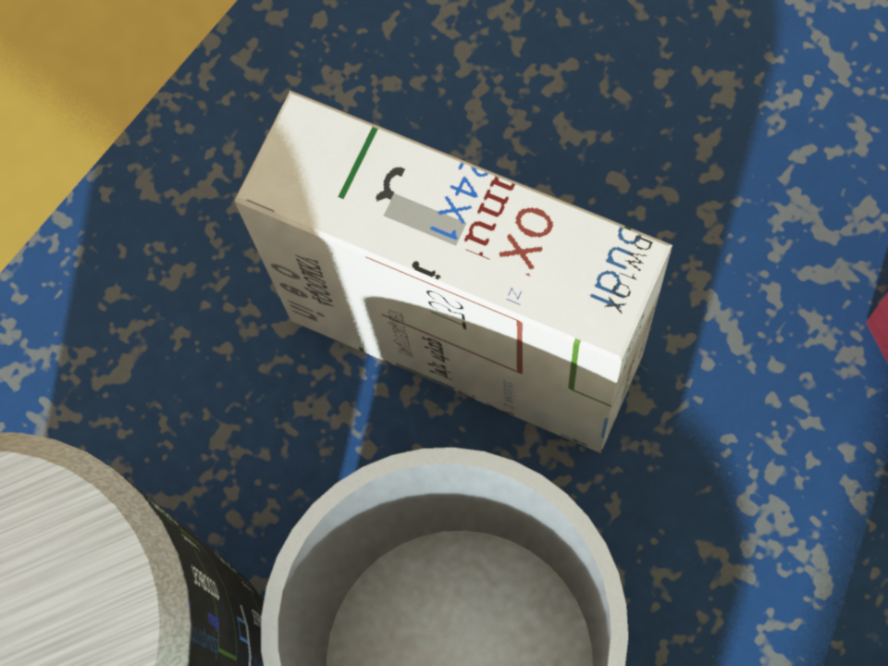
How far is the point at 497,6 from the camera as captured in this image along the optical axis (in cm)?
41.9

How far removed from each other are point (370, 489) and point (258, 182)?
0.06m

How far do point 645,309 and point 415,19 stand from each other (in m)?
0.14

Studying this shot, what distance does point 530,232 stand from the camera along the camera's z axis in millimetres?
314

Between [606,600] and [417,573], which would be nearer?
[606,600]

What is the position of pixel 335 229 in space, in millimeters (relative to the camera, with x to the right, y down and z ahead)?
(-21, -19, 316)

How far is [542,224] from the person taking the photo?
0.31 meters

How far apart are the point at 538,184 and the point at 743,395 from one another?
0.232 feet

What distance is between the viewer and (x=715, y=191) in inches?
15.87

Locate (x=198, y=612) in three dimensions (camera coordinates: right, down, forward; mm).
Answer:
(-40, 45, 271)

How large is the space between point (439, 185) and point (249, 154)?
0.348 feet

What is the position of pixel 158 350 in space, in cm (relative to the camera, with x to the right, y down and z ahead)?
(-6.8, 0.4, 39.8)

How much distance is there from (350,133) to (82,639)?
0.369 ft

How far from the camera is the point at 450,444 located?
0.39 m

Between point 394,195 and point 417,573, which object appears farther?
point 417,573

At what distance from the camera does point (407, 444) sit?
15.33 inches

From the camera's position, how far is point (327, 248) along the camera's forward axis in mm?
322

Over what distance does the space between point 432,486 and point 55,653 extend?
0.298ft

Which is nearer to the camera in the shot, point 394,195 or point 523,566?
point 394,195

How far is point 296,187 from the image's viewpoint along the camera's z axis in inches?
12.54

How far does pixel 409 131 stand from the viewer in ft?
1.35
